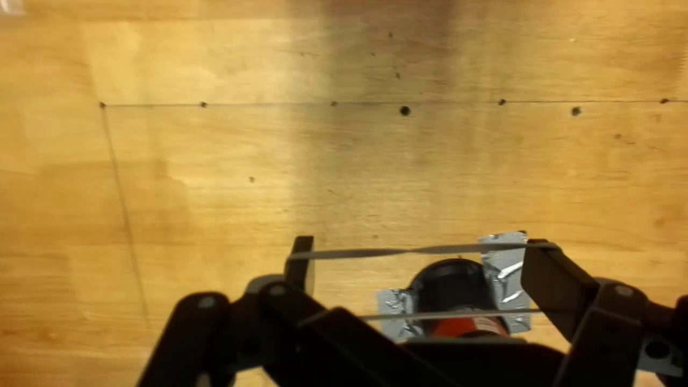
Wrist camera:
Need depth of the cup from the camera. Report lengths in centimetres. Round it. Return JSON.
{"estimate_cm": 39}
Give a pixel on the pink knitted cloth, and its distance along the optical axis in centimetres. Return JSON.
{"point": null, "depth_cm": null}
